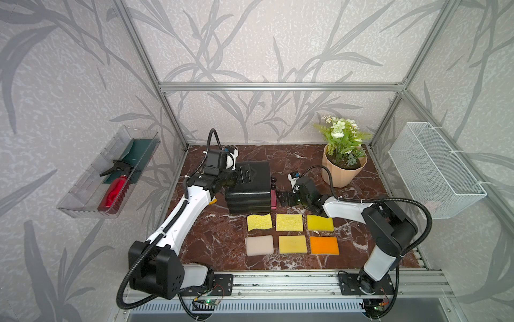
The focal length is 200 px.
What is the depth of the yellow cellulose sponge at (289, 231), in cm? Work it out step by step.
Edges: (276, 231), (302, 231)
Physical span ≈ 11.9 cm
Span in pixels = 302 − 276 = 26 px
Depth = focal length × physical span ÷ span in pixels = 200 × 11.9 ÷ 26 = 91.5 cm
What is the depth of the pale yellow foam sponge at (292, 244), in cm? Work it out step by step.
Edges: (278, 244), (306, 243)
Physical span ≈ 11.6 cm
Span in pixels = √((306 − 278)² + (244 − 243)²) = 28 px
Depth = focal length × physical span ÷ span in pixels = 200 × 11.6 ÷ 28 = 82.9 cm
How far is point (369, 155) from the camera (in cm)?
118.4
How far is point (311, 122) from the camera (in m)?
1.163
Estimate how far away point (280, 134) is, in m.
1.227
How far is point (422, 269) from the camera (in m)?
0.811
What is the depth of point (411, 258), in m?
0.816
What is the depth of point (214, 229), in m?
0.893
